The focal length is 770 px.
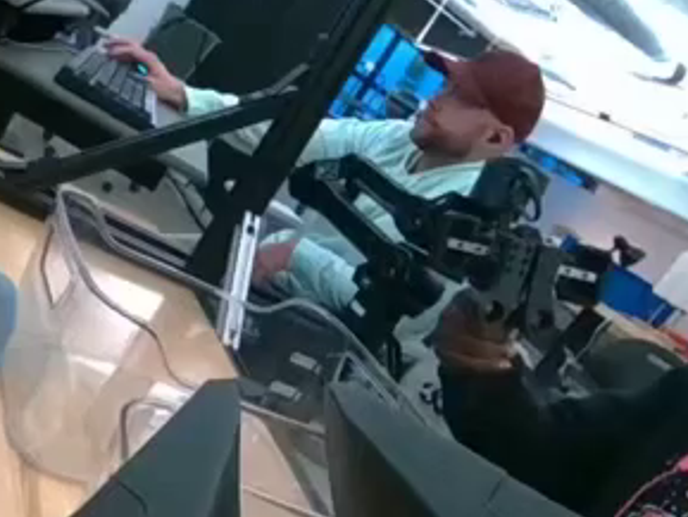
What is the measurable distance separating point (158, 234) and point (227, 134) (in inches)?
5.56

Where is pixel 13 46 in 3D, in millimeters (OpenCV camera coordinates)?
(-479, -310, 1056)

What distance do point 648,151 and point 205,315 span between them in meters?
5.09

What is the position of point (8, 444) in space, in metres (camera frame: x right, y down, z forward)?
(-0.183, 0.102, 0.394)

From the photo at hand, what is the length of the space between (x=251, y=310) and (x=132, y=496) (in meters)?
0.72

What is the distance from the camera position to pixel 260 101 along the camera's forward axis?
31.11 inches

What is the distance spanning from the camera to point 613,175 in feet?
17.78

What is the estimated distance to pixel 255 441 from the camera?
1.959 ft

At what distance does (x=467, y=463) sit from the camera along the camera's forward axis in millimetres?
81

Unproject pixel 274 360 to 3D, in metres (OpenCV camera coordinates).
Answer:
(-0.064, 0.092, 0.691)

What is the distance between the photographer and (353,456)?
91 mm

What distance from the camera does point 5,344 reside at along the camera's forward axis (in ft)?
1.41

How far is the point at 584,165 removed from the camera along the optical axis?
5.45m

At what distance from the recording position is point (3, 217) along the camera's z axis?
674 mm

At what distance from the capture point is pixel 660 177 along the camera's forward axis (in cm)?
537.4

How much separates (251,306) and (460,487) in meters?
0.72
